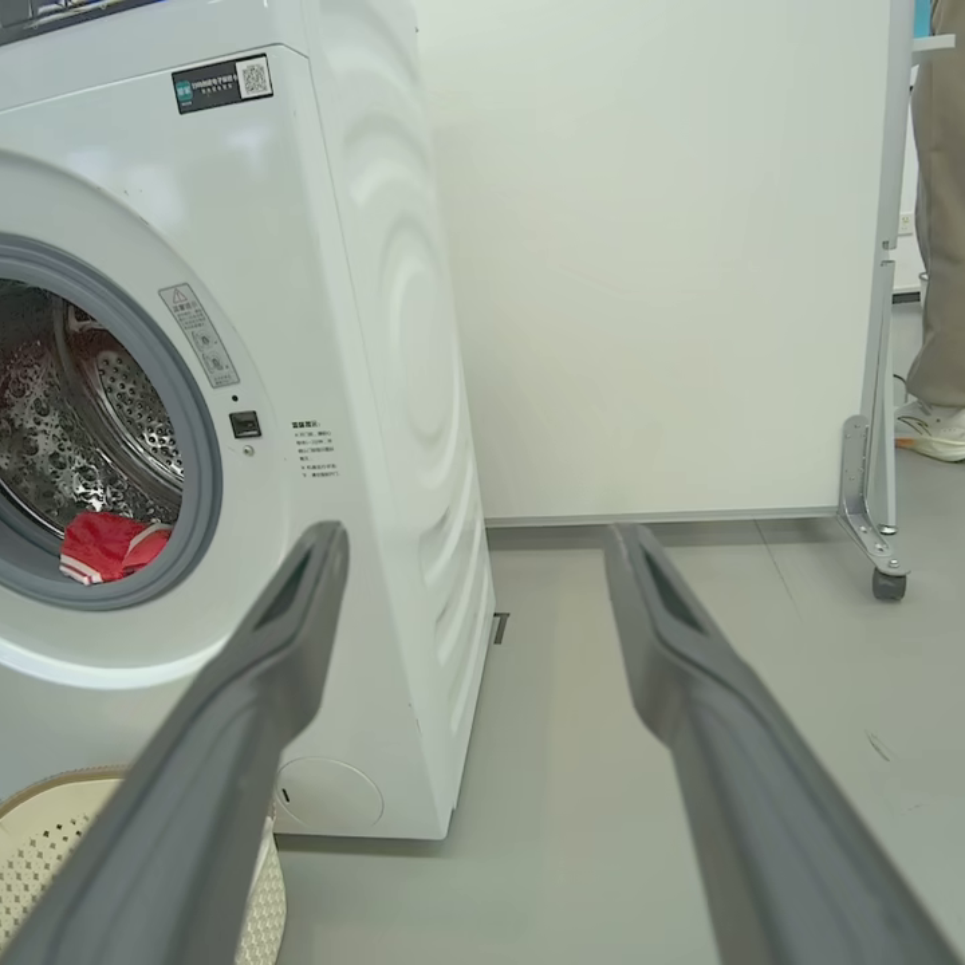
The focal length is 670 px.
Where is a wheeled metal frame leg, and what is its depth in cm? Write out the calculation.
Position in the image: (853, 473)
Endpoints: (844, 430), (888, 599)
Span in the image = √((888 − 844)² + (599 − 430)²) = 175 px
Actual span ≈ 26.1 cm
Depth = focal length × actual span / span in the image = 670 × 26.1 / 175 = 99.9 cm
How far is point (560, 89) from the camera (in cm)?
84.8
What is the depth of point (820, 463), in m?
1.03
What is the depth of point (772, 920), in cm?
6.0
